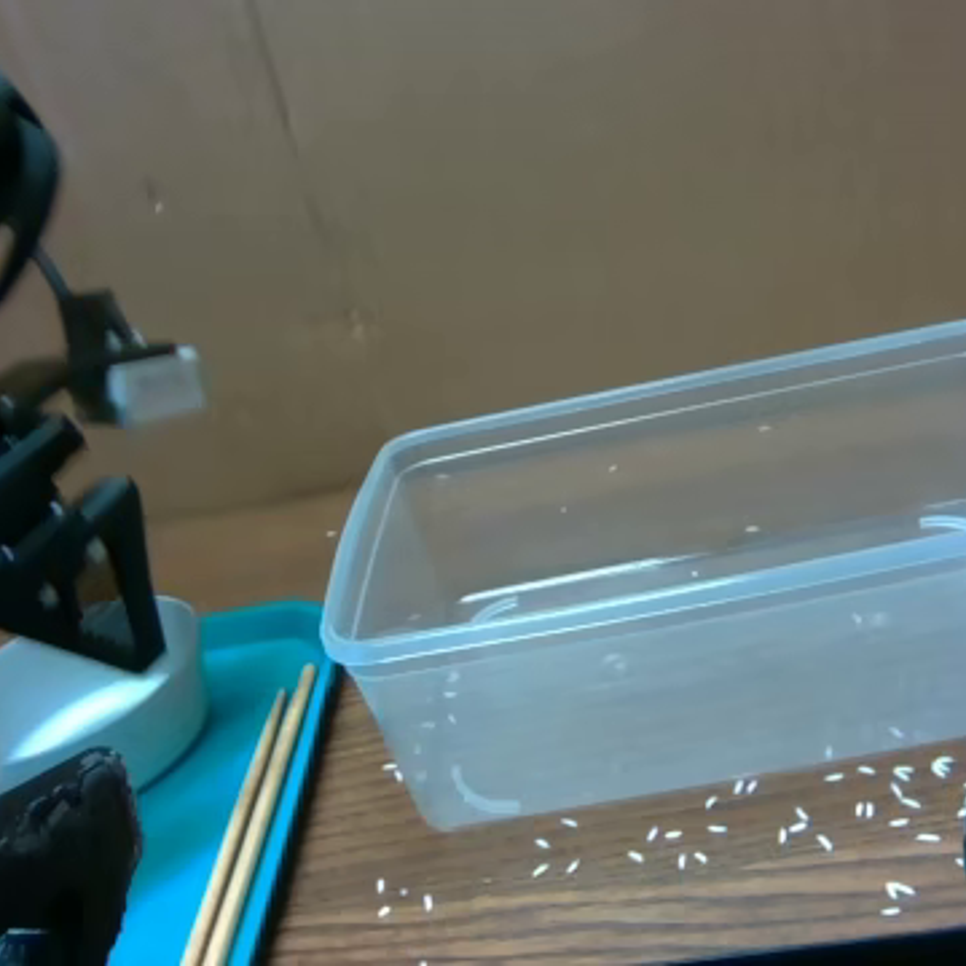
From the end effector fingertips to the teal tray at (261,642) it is forty-two centimetres.
